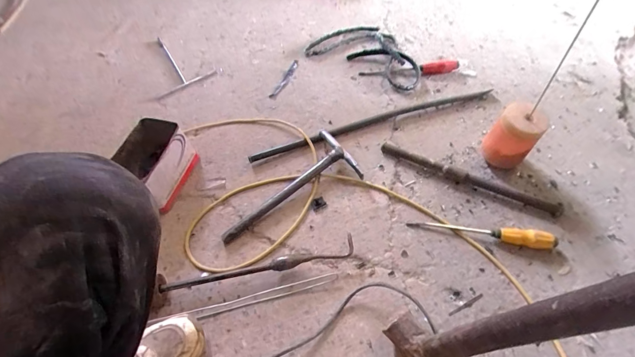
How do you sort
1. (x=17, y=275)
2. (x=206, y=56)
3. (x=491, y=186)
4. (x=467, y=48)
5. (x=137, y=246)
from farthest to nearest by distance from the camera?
(x=206, y=56)
(x=467, y=48)
(x=491, y=186)
(x=137, y=246)
(x=17, y=275)

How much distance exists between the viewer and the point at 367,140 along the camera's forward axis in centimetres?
78.9

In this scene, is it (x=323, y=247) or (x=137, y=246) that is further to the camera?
(x=323, y=247)

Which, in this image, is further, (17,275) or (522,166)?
(522,166)

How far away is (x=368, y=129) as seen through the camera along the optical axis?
810 millimetres

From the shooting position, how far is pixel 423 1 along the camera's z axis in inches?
44.00

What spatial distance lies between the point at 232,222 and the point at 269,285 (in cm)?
16.4

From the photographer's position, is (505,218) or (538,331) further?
(505,218)

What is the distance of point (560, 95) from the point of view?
830 millimetres

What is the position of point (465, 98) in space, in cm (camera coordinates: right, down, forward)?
(37.9, -20.4, 84.6)

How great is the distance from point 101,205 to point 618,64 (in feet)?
3.98

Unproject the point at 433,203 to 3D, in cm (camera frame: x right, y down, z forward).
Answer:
(23.9, 5.3, 68.2)

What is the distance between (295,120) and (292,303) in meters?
0.45

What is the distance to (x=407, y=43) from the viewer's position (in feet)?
3.28

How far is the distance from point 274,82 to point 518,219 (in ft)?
2.27

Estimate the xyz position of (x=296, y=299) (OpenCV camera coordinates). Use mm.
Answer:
(-36, 214, 585)

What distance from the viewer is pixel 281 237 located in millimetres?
653

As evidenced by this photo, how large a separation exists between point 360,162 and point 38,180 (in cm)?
59.1

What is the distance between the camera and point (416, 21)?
1061 millimetres

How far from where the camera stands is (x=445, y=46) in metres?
0.98

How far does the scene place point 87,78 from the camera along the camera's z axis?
0.95 m

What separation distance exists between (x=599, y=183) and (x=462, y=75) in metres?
0.41

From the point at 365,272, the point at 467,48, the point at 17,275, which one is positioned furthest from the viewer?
the point at 467,48
